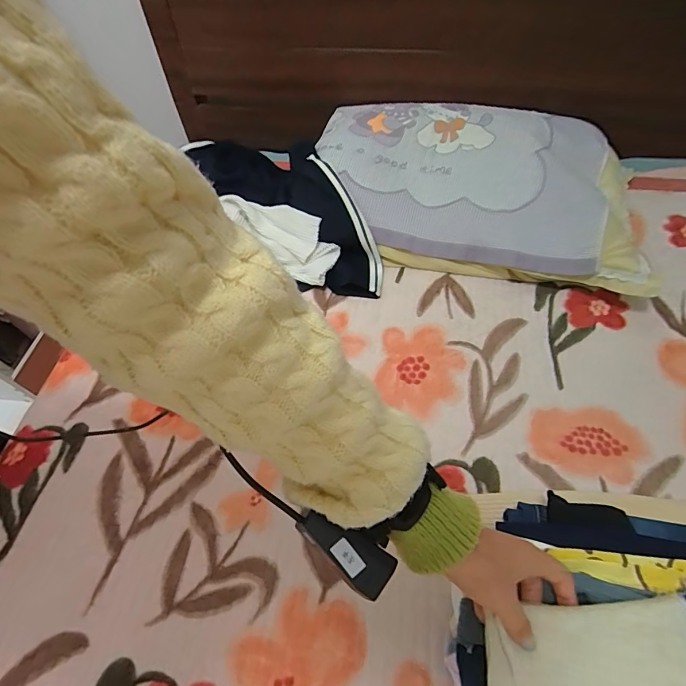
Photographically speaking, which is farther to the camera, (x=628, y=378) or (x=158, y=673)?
(x=628, y=378)

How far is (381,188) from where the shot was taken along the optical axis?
745mm

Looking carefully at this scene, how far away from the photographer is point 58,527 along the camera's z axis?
50.7 centimetres

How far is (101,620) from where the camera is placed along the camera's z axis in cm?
45.1

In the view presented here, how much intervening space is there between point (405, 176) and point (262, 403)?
0.660 m

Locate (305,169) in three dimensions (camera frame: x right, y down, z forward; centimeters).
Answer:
(-6.9, -32.1, 73.9)

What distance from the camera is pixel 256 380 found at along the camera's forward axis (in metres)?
0.221

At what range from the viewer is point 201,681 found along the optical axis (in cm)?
41.6

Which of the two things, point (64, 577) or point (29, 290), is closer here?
point (29, 290)

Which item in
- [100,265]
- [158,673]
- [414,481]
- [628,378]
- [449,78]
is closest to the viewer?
[100,265]

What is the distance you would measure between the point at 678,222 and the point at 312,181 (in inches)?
28.05

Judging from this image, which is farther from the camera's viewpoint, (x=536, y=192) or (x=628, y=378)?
(x=536, y=192)

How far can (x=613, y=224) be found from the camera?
2.206 ft

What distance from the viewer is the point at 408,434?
26.8 centimetres

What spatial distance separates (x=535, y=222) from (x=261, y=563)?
0.671 meters

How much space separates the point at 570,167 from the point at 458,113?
244mm

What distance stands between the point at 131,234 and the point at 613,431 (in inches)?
24.78

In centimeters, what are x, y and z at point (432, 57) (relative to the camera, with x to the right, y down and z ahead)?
(18.7, -59.4, 83.4)

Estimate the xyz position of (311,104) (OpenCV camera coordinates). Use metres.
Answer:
(-0.075, -0.563, 0.947)

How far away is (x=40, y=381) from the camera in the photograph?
1031 millimetres

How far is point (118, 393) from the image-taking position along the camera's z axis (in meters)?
0.603

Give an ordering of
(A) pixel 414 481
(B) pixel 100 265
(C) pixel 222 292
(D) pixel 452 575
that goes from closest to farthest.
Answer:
(B) pixel 100 265 → (C) pixel 222 292 → (A) pixel 414 481 → (D) pixel 452 575

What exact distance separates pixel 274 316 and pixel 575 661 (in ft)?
1.088
